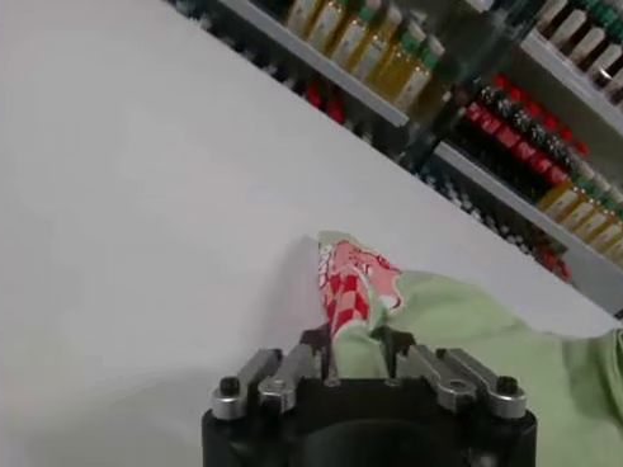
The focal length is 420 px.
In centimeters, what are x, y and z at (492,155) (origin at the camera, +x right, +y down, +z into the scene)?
(55.7, -23.8, 126.0)

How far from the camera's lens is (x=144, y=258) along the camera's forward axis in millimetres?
212

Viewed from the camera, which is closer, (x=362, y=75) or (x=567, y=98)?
(x=362, y=75)

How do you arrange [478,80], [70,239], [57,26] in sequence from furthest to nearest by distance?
[478,80]
[57,26]
[70,239]

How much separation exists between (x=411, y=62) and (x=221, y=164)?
1.002 metres

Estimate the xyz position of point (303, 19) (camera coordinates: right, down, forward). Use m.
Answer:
(-0.019, -0.559, 1.104)

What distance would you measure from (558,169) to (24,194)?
140.0 centimetres

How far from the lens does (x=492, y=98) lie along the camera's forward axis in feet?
3.848

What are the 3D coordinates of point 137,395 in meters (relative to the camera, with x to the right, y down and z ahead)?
(-0.068, 0.064, 0.166)

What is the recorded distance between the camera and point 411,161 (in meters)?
1.170

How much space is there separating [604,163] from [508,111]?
0.687 metres

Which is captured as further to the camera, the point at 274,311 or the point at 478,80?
the point at 478,80

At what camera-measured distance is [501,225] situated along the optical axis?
1.519m

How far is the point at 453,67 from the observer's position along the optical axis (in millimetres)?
1098

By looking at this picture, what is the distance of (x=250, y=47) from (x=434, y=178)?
74.7cm

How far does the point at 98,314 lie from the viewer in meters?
0.180

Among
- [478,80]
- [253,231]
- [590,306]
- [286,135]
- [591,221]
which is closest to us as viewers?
[253,231]

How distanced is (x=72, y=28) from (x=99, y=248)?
0.222 m

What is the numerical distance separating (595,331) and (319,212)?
17.13 inches

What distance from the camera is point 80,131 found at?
250 mm

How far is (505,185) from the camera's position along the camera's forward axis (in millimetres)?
1268

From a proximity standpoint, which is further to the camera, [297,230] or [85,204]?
[297,230]

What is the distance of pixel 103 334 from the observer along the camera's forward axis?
0.175m
